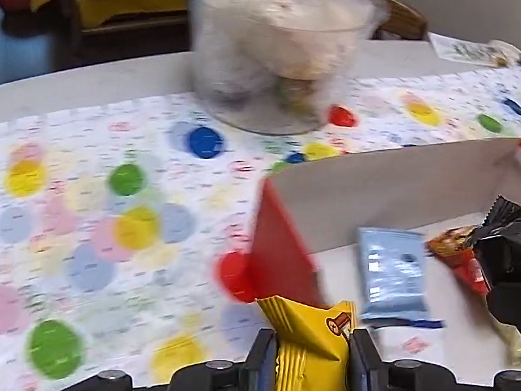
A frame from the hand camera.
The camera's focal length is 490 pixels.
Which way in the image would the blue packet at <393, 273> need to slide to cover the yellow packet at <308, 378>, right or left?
Left

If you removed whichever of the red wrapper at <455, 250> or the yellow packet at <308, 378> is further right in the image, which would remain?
The yellow packet

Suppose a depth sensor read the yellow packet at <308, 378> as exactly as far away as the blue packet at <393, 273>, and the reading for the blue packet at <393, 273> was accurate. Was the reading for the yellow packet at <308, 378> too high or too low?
Too high

